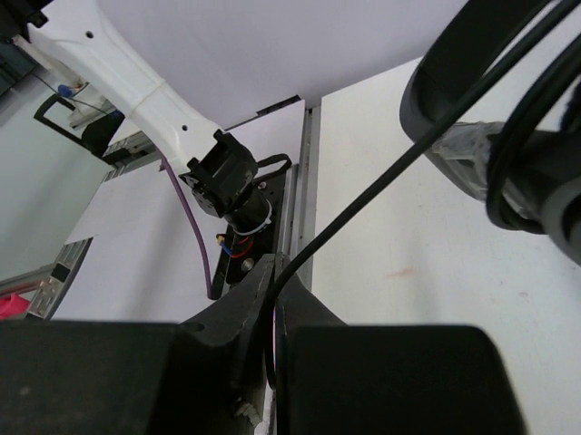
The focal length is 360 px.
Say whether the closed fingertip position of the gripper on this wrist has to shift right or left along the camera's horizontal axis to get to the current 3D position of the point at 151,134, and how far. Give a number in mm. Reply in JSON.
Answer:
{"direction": "left", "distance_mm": 146}

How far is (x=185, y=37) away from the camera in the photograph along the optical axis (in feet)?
2.074

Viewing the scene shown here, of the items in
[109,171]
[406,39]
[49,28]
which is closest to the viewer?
[49,28]

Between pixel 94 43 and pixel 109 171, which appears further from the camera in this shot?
pixel 109 171

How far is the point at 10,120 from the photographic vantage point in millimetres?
2088

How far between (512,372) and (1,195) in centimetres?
246.1

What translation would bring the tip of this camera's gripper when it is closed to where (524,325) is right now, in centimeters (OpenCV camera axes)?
(19.7, 6.8, 13.8)

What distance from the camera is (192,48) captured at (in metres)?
0.648

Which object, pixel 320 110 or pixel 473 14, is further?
pixel 320 110

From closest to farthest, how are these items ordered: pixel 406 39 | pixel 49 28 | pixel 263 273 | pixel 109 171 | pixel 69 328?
pixel 69 328, pixel 263 273, pixel 49 28, pixel 406 39, pixel 109 171

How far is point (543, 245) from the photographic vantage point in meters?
0.318

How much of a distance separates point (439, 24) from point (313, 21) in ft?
0.683

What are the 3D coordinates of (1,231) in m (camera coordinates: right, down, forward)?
(-1.572, 0.047, 1.908)

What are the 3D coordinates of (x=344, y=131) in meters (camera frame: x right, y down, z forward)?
(0.086, -0.146, 0.569)

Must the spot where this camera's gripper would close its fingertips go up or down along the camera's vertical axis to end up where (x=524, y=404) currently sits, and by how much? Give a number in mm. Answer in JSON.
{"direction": "down", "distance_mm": 116}

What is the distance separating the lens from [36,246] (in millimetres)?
2038

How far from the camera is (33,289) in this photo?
0.723 metres

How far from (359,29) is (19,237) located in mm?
2183

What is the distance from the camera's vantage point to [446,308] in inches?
12.81

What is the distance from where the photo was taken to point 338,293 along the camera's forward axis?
39.0 cm

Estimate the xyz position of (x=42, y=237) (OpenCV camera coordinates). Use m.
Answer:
(-1.465, 0.089, 2.072)

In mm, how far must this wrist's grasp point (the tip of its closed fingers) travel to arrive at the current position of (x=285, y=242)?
331

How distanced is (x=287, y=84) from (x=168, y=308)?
46.2cm

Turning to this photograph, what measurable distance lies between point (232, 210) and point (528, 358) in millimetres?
345

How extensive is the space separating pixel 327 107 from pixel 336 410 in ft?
2.150

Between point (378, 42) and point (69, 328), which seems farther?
point (378, 42)

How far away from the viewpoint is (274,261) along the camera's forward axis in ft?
0.446
